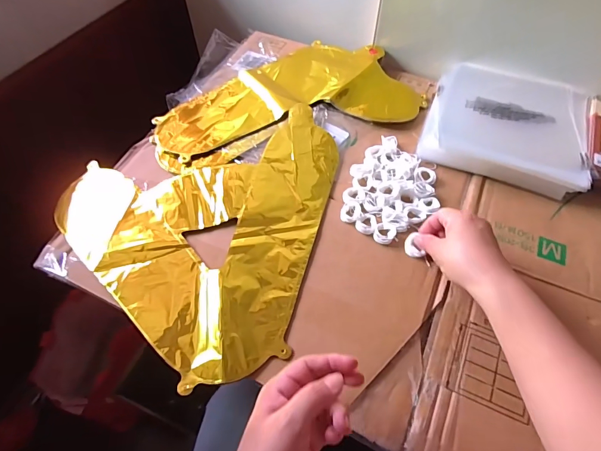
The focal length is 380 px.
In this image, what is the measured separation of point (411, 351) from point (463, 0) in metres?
0.544

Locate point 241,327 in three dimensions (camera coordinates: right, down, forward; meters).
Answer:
(-0.065, 0.113, 0.417)

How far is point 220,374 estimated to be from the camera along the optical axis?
392 millimetres

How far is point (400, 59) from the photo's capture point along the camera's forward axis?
67.5 centimetres

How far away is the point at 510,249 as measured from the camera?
1.557 feet

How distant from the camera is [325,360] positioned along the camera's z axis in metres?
0.324

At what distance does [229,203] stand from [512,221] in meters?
0.379

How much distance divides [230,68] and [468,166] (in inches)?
17.47

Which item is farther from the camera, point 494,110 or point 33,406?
point 33,406

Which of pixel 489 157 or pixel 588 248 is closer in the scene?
pixel 588 248

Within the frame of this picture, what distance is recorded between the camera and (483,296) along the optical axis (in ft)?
1.179

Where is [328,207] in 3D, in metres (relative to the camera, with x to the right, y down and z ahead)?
(0.038, -0.025, 0.509)

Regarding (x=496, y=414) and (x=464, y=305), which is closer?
(x=496, y=414)

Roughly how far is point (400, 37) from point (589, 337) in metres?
0.527

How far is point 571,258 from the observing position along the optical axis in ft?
1.545

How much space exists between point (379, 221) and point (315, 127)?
0.186 meters

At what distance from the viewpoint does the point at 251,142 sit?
0.578 m

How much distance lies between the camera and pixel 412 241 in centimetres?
47.1

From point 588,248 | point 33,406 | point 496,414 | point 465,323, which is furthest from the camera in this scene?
point 33,406

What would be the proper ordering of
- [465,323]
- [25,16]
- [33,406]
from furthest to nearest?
[33,406] → [25,16] → [465,323]

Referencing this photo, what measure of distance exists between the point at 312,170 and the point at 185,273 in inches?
8.72

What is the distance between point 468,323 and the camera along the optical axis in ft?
1.405

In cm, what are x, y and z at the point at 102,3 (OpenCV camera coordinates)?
(-46.4, -51.9, 88.3)
